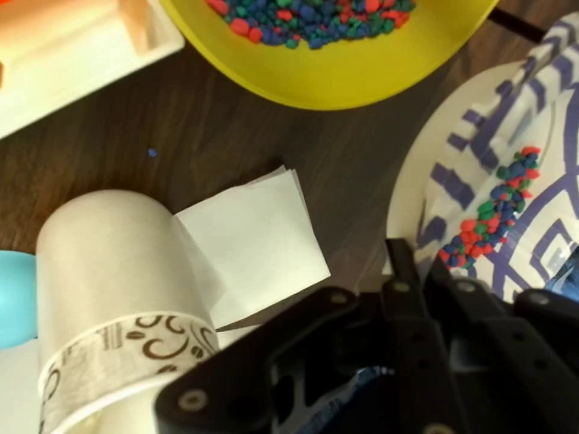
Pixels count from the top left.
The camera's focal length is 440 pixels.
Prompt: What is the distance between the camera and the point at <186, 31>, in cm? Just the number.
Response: 16.4

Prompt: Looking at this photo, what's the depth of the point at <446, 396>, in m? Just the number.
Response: 0.074

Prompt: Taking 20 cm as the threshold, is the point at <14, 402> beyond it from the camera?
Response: yes

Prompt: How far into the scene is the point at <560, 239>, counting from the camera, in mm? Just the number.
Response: 203

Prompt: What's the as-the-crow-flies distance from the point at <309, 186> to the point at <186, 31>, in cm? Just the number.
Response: 17.7

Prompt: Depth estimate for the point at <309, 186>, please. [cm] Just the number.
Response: 32.7

